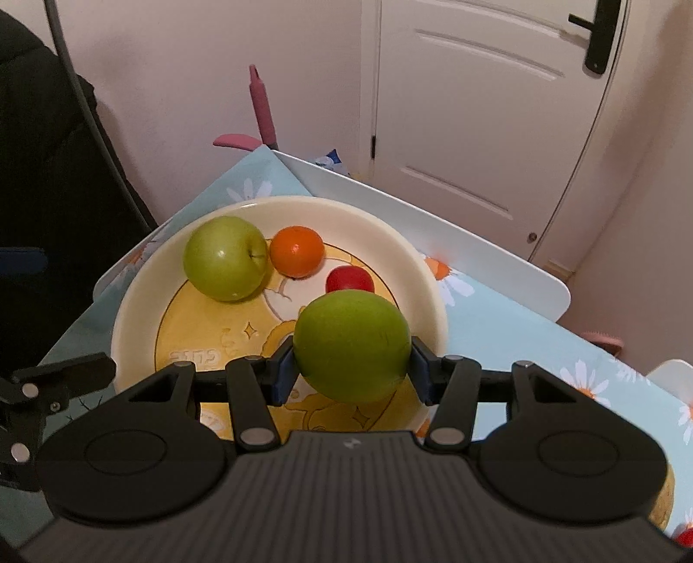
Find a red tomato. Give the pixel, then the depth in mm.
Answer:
(350, 279), 191 mm

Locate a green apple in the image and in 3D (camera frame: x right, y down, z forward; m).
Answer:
(225, 258), at (-0.071, -0.004, 0.176)

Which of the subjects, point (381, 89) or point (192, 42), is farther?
point (381, 89)

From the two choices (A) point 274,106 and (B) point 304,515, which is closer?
(B) point 304,515

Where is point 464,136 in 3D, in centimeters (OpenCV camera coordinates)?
(39.3, -44.5, 100.7)

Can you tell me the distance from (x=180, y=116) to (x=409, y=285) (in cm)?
67.1

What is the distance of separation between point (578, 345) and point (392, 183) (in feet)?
4.05

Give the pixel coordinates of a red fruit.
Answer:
(685,537)

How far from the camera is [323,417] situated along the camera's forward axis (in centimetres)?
16.2

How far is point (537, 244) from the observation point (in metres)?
1.10

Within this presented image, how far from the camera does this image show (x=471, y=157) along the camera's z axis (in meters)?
1.04

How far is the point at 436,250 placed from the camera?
0.751 ft

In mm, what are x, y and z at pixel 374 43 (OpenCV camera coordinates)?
(82, -771, 934)

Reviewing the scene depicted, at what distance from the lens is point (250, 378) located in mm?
84

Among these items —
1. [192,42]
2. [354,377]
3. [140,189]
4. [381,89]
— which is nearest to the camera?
[354,377]

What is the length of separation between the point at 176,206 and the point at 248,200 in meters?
0.60

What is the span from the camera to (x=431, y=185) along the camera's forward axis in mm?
1237

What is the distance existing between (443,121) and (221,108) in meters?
0.73

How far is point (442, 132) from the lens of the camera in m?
1.05

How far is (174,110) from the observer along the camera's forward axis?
22.60 inches
